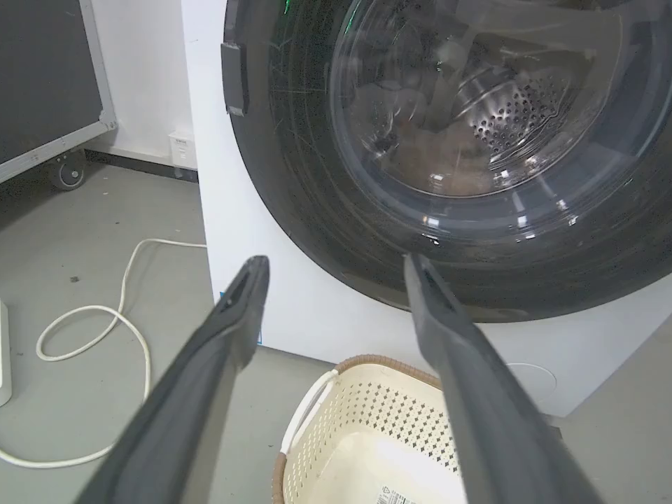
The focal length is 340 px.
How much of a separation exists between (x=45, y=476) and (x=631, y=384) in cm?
101.4

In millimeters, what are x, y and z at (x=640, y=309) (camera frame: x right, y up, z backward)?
(377, -72, -405)

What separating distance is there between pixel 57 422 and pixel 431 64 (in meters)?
0.70

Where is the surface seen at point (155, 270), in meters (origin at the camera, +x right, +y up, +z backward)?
(-0.414, -0.043, -0.782)

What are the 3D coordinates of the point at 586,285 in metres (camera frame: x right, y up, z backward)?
(0.268, -0.036, -0.355)

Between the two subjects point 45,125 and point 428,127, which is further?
point 45,125

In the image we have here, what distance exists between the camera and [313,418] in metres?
0.42

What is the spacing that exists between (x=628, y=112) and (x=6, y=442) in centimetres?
88.0

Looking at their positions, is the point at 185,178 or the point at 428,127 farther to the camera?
the point at 185,178

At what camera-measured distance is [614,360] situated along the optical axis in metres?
0.46

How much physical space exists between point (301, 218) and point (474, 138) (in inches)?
8.49

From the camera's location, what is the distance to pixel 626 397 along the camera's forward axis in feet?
2.09

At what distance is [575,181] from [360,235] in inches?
9.51

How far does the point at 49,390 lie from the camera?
54.5 centimetres

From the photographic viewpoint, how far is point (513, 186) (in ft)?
1.28

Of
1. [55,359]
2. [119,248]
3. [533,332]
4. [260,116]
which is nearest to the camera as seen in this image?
[260,116]

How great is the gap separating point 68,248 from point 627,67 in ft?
3.50

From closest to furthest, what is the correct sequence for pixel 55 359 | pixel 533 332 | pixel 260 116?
pixel 260 116, pixel 533 332, pixel 55 359

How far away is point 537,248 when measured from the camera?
0.37 meters

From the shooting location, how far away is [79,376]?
56.7 cm

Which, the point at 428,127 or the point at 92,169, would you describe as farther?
the point at 92,169

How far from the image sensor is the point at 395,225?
0.41 m

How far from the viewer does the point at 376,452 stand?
51.6cm
